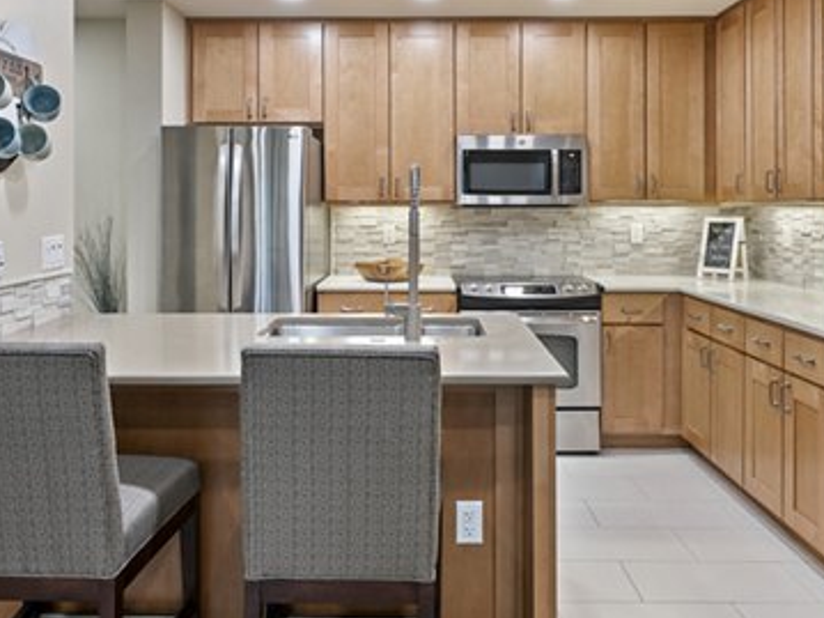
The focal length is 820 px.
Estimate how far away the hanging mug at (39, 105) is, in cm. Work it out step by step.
Edges: (20, 102), (62, 102)
True span ≈ 13.3 cm
Span in the image = 62 - 20 = 42 px
Distance from the camera = focal length * true span / span in the image = 820 * 13.3 / 42 = 259.7 cm
